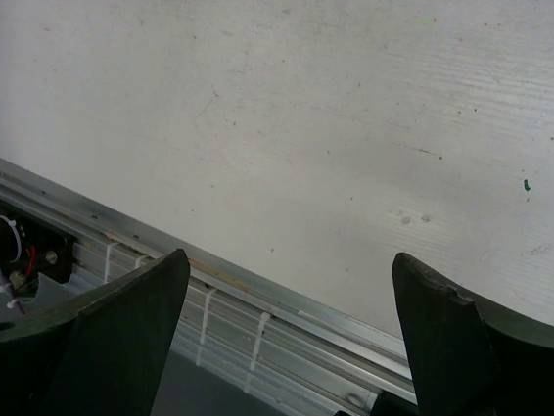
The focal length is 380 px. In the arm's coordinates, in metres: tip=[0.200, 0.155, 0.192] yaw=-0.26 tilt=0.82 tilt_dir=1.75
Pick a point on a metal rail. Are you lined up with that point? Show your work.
Metal rail: pixel (247, 303)
Spot straight below the gripper: (390, 205)
Error right in the image ≈ -0.144 m
Error up in the image ≈ -0.113 m
Image right, in the arm's axes = (cos(yaw), sin(yaw)) = (cos(-0.26), sin(-0.26)) = (0.966, -0.257)
Image up, in the arm's axes = (-sin(yaw), cos(yaw)) = (0.257, 0.966)
Move = error right · image right + error up · image up = -0.144 · (0.966, -0.257) + (-0.113) · (0.257, 0.966) = (-0.168, -0.072) m
Goal = tip + move = (0.200, 0.155) + (-0.168, -0.072) = (0.032, 0.083) m
Distance to move = √((-0.168)² + (-0.072)²) = 0.183 m
Lined up (within 0.02 m)? 0.183 ≥ 0.02, so no
